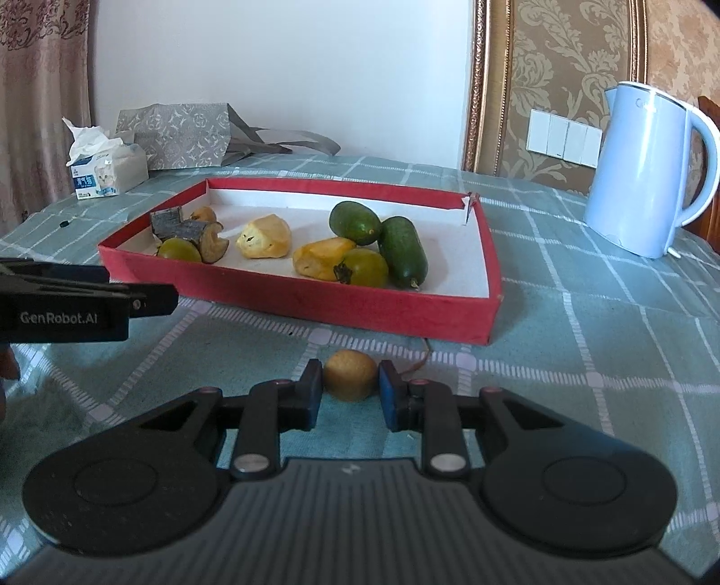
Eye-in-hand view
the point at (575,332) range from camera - 20.6 cm
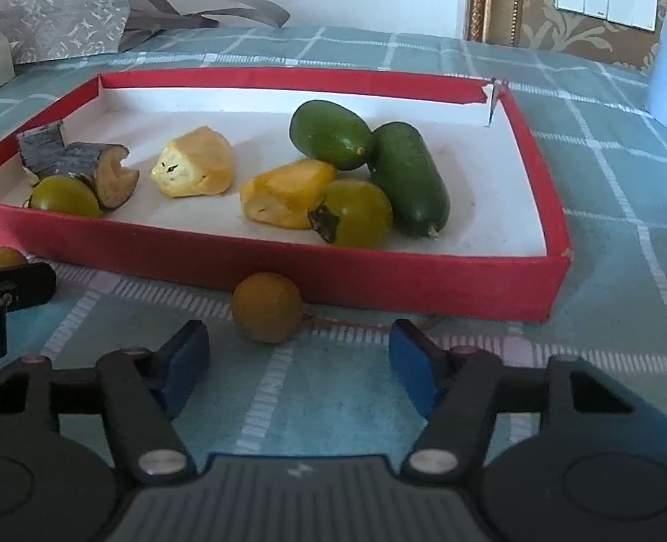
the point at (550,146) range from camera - 30.8 cm
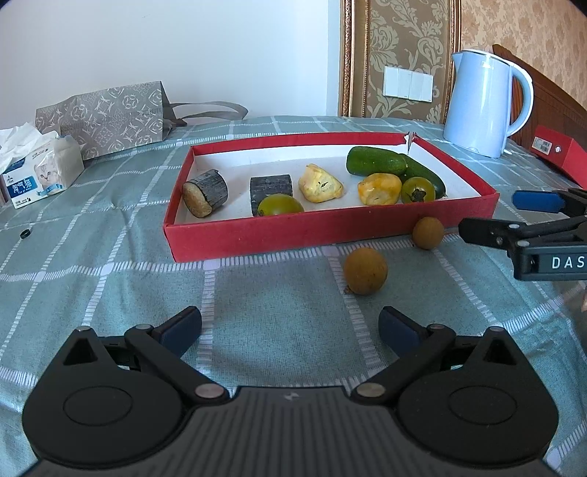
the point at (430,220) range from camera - 19.9 cm
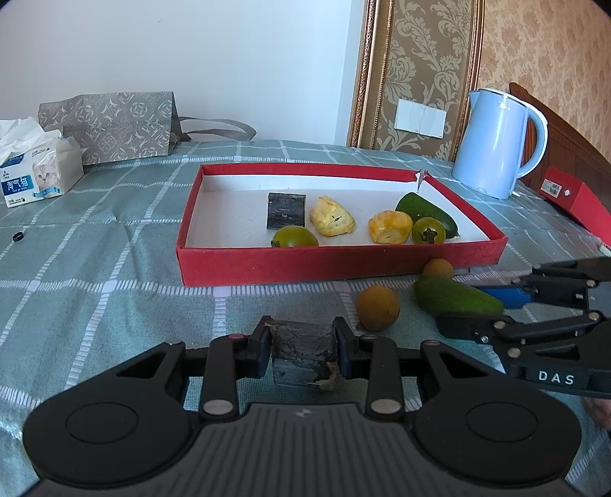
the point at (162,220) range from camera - 26.9 cm
